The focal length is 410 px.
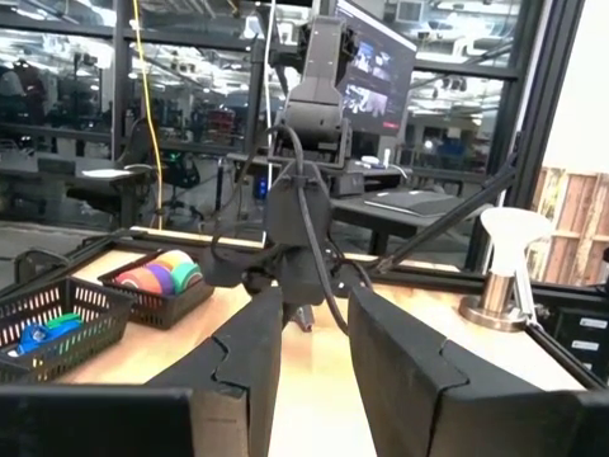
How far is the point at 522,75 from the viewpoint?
10.897 ft

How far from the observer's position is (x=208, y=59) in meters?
3.291

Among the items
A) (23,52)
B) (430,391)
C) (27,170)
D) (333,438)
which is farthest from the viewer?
(23,52)

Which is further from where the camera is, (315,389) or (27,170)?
(27,170)

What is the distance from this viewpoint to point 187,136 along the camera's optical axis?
339.1 cm

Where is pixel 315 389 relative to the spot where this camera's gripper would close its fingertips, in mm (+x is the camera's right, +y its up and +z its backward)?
(8, -147, -318)

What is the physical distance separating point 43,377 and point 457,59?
375.2 cm

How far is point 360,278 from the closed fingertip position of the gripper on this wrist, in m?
0.395

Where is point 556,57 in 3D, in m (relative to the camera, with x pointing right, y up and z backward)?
(0.388, 0.264, -0.661)

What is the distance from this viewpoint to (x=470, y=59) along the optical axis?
11.294ft

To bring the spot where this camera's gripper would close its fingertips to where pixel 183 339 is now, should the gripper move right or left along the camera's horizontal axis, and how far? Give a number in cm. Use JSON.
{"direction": "left", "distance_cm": 14.9}

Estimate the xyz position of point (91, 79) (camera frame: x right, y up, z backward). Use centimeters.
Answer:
(-176.4, 123.7, -328.2)

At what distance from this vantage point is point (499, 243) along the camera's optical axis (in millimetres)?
642

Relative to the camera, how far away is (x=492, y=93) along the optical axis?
11.319 ft

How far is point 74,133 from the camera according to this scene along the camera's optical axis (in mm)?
3320

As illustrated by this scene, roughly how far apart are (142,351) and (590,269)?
355.8 centimetres

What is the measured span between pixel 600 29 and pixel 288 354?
327.7 centimetres

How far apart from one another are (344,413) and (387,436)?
351 mm

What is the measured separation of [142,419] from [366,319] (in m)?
0.061

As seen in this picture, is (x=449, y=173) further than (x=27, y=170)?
Yes

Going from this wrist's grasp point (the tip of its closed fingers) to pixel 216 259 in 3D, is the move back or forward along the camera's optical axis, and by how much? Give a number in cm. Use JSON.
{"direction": "forward", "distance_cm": 34.3}

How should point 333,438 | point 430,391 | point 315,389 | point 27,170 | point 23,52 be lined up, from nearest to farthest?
1. point 430,391
2. point 333,438
3. point 315,389
4. point 27,170
5. point 23,52

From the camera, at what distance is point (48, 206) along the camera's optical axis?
10.969ft

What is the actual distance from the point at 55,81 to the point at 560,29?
12.207ft

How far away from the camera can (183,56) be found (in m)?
3.281

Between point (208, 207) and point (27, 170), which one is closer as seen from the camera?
point (27, 170)

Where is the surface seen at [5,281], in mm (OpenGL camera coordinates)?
(-1825, -322, -2361)
